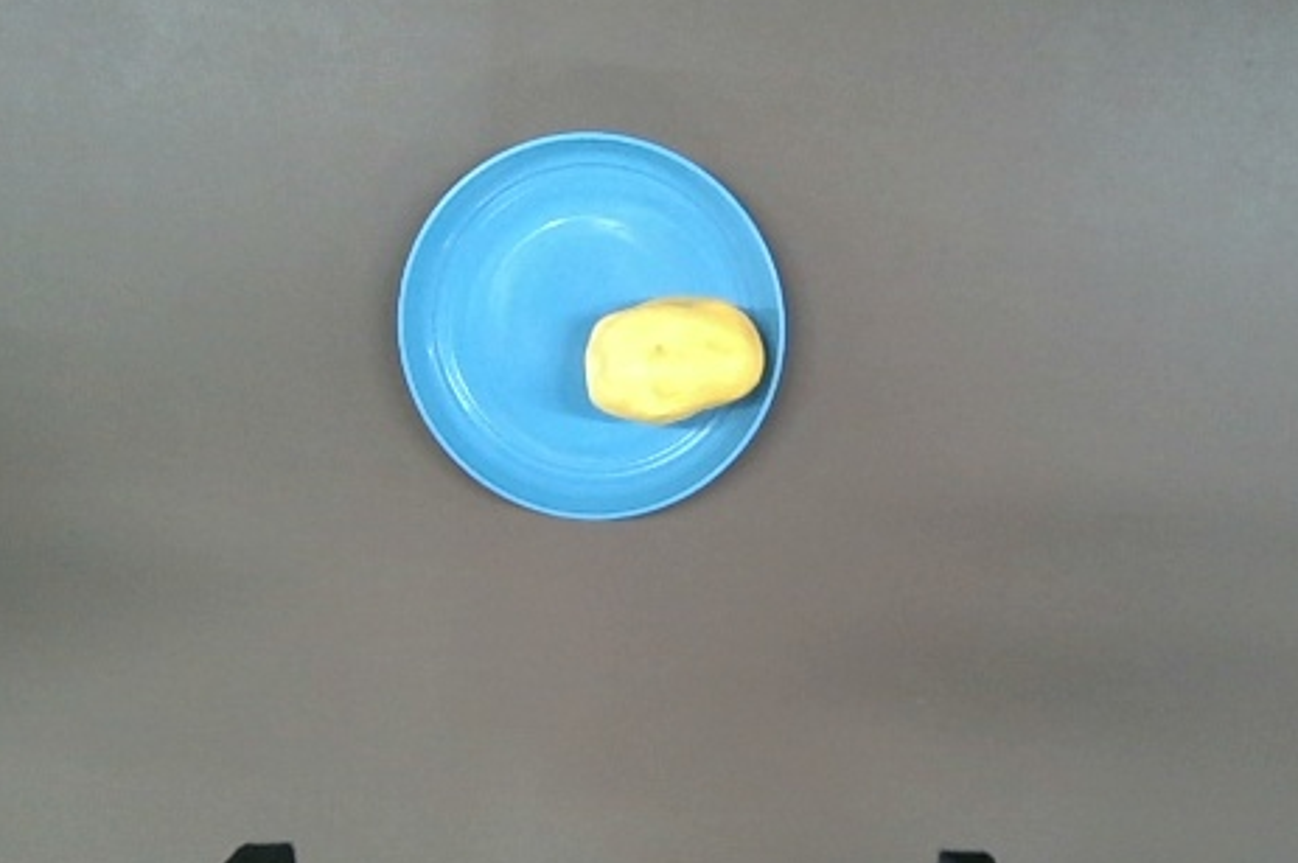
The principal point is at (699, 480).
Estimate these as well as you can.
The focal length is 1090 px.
[request] Camera-frame coordinates of the potato (x right, y down, z forward), in mm?
[reply] (-11, -61, 539)
